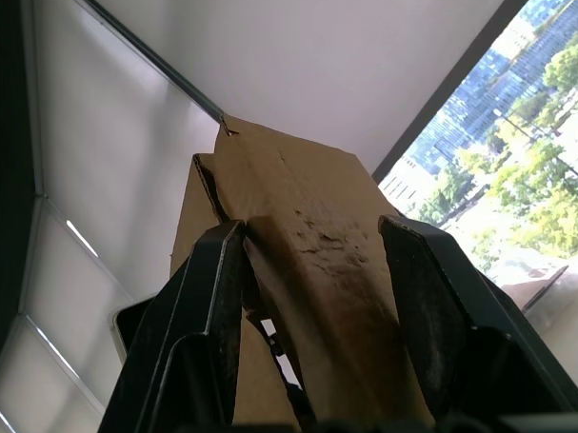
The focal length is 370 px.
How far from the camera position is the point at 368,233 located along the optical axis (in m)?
0.112

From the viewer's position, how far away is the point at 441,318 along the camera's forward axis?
0.224ft

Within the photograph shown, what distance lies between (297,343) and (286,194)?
0.130 feet

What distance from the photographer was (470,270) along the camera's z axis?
7.0 centimetres

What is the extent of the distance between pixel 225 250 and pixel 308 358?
0.103 feet

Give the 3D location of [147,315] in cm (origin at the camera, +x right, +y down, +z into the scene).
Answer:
(-2.5, 1.7, 6.5)

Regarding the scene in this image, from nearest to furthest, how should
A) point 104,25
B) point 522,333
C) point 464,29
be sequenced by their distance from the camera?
point 522,333 < point 464,29 < point 104,25

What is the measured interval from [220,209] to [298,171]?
0.027m

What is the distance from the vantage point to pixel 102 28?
3.506ft

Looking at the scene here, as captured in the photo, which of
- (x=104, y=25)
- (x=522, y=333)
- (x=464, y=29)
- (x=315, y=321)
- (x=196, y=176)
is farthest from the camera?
(x=104, y=25)

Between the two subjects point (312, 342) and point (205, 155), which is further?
point (205, 155)

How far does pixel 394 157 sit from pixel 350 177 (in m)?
0.690

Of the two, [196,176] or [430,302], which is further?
[196,176]

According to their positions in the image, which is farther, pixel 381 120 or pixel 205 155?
pixel 381 120

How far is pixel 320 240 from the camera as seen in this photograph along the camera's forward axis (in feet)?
0.320

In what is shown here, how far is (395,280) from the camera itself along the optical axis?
0.087m

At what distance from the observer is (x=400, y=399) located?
7.6 cm

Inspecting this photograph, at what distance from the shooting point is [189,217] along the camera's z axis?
0.429 feet

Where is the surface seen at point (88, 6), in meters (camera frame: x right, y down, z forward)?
(-0.581, -0.609, 1.054)

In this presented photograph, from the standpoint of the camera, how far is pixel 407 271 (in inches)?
3.22

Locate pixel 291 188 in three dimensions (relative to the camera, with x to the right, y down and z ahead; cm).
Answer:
(0.1, -0.8, 10.8)

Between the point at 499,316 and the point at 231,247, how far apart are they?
0.174 ft

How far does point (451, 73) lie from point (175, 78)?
0.693m
